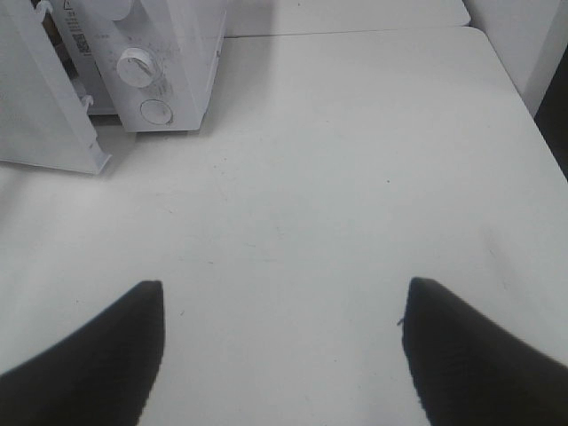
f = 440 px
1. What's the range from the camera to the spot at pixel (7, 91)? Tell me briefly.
Looks like 43.6 cm.
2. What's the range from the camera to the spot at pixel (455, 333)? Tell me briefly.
Looks like 9.1 cm.
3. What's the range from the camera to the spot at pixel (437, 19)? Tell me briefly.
Looks like 71.0 cm.
